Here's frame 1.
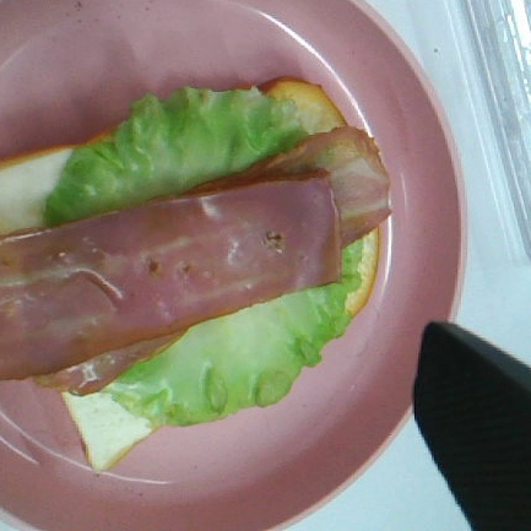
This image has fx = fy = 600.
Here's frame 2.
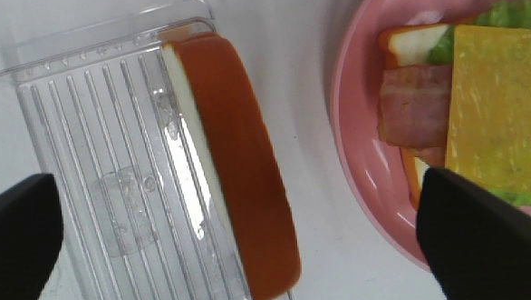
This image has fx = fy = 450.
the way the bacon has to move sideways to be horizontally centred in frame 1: right.
